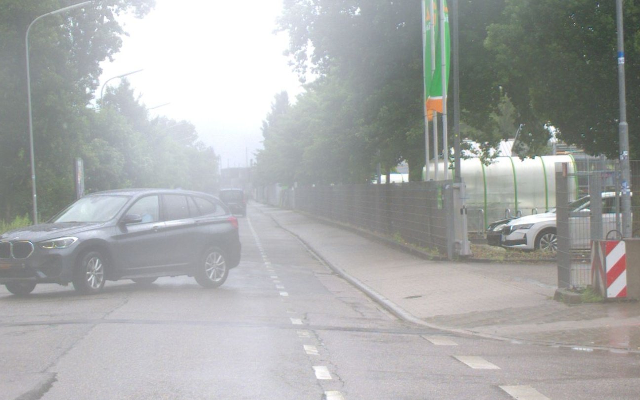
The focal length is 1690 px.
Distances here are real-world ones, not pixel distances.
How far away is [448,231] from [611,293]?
1715 centimetres

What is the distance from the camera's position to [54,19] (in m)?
78.6

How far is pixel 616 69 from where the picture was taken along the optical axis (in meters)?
35.1

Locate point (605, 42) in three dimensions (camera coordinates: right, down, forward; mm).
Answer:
(6019, -3301, 35920)

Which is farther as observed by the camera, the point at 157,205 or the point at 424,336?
the point at 157,205

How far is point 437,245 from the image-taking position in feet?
125

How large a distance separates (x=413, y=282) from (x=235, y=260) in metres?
2.98

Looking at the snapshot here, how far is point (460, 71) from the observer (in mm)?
40792

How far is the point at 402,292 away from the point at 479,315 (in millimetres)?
3878

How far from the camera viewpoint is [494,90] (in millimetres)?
47937

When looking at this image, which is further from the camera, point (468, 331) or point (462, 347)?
point (468, 331)

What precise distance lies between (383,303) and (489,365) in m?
8.02

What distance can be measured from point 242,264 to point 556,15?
11220 millimetres

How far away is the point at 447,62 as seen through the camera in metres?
42.0

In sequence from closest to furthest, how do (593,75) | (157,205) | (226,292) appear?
(226,292), (157,205), (593,75)

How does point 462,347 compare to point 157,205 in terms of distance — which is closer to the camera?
point 462,347

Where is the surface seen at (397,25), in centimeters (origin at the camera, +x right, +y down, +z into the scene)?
(230, -514, 5034)

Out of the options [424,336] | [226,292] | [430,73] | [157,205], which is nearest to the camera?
[424,336]

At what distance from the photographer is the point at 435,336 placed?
17324mm

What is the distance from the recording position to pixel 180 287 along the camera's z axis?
23.6 meters

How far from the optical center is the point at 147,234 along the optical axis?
2597cm

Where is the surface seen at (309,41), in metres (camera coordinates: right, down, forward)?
(-0.29, -4.52, 48.63)

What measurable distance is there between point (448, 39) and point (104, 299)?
22584 millimetres
